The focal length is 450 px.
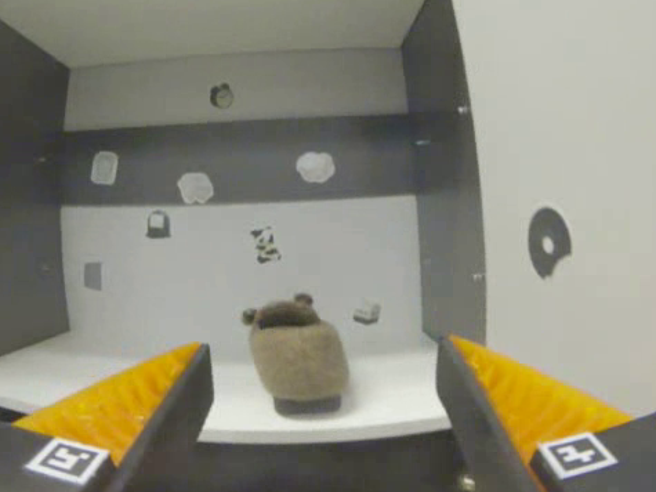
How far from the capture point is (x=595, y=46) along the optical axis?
0.472 ft

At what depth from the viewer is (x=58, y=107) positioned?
52.2cm

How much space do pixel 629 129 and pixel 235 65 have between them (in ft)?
1.738

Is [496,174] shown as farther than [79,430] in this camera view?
Yes

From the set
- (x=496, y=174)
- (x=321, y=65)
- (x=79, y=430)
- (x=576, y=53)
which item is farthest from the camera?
(x=321, y=65)

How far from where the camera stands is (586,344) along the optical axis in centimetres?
18.2

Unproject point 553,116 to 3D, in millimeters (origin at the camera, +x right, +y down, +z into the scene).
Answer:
(114, -68, 192)

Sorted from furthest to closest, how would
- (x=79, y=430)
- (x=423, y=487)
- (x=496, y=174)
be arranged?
(x=423, y=487)
(x=496, y=174)
(x=79, y=430)

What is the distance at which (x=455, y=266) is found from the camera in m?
0.424

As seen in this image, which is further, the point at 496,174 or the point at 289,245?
the point at 289,245

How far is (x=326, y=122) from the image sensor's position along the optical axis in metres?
0.560

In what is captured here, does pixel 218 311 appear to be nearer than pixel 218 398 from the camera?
No

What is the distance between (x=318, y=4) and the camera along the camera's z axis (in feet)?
1.382

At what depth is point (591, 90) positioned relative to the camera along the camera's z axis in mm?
156

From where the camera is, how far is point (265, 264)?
57.6 cm

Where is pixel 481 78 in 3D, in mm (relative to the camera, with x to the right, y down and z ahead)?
(104, -123, 263)

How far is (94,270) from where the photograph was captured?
0.565m

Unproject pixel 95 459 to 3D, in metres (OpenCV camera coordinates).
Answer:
(-0.047, 0.055, 0.075)

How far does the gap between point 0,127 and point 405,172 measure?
517mm

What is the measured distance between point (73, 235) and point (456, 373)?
583 mm

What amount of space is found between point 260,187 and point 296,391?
13.09 inches

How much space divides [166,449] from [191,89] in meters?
0.557

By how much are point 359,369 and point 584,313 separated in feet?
1.016
